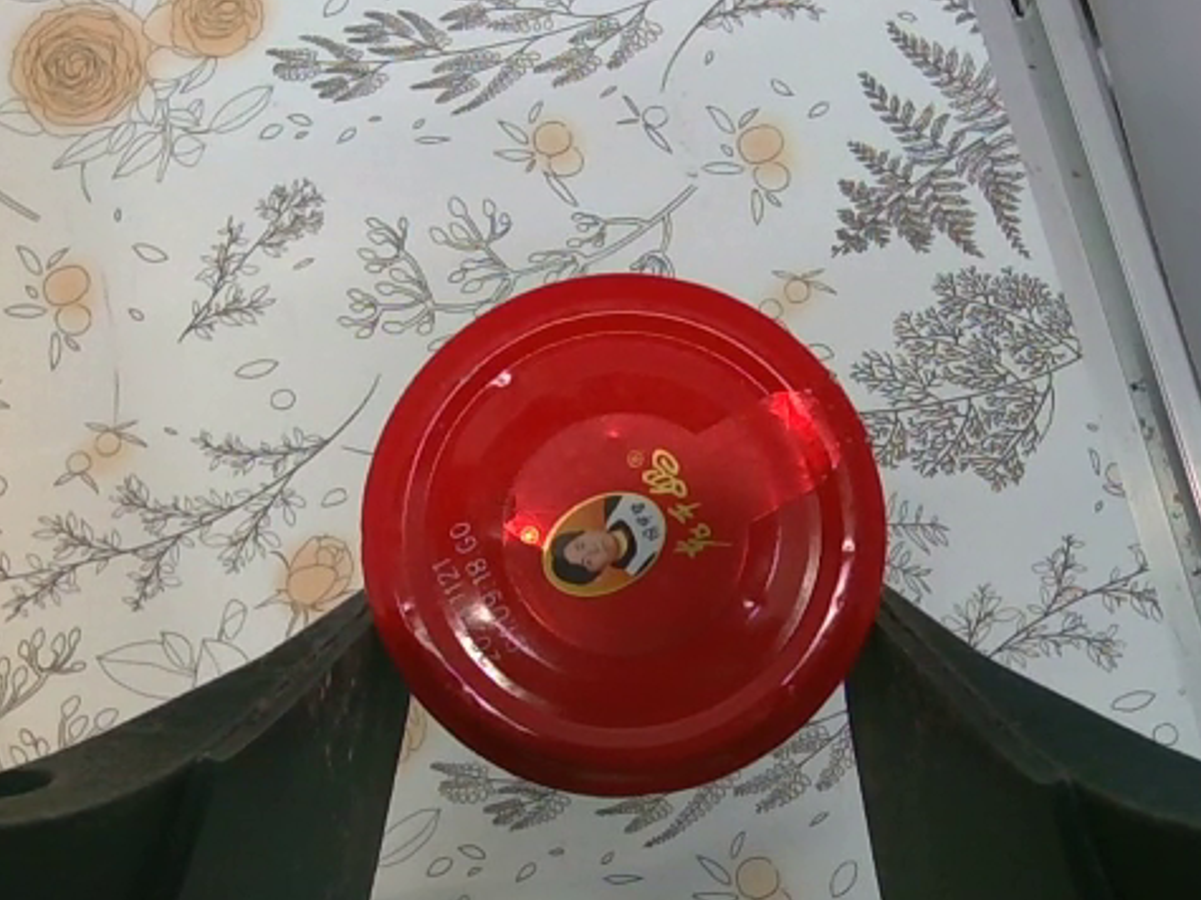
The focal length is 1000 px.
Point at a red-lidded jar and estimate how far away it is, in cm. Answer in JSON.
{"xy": [623, 514], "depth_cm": 12.0}
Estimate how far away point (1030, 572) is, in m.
0.256
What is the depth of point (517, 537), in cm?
12.1
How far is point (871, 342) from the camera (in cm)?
26.6
